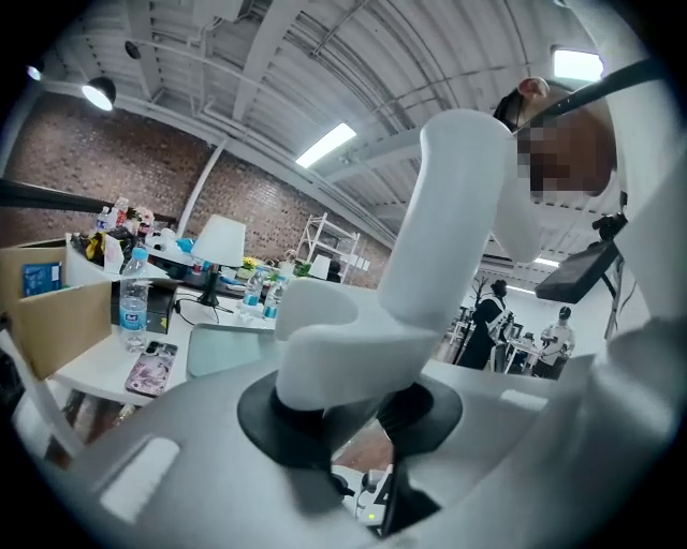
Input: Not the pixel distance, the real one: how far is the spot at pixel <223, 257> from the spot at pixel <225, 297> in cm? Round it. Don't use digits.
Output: Twenty-nine centimetres
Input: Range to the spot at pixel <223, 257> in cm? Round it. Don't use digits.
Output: Fifty-one centimetres
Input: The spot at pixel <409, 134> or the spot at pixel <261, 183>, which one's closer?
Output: The spot at pixel <409, 134>
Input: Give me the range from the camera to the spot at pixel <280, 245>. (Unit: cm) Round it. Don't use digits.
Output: Three hundred centimetres
